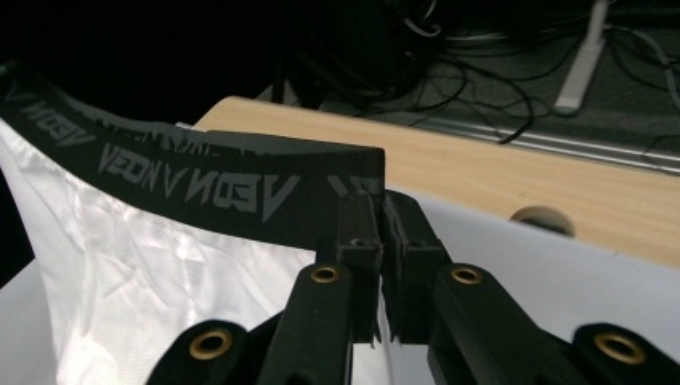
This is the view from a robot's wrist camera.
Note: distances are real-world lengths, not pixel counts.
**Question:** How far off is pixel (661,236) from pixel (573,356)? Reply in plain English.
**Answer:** 28.8 centimeters or so.

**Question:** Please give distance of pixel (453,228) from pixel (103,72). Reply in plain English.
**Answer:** They're about 91.7 centimeters apart.

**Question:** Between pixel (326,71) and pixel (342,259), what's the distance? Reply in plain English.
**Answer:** 150.2 centimeters or so.

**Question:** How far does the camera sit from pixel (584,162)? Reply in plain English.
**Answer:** It's 31.6 centimeters away.

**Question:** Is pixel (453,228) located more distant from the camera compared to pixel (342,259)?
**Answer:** Yep

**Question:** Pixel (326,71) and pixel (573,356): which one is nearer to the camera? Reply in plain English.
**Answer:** It's pixel (573,356).

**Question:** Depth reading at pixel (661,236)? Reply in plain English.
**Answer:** 25.7 centimeters.

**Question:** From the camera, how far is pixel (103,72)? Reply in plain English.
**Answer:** Somewhere near 83.7 centimeters.

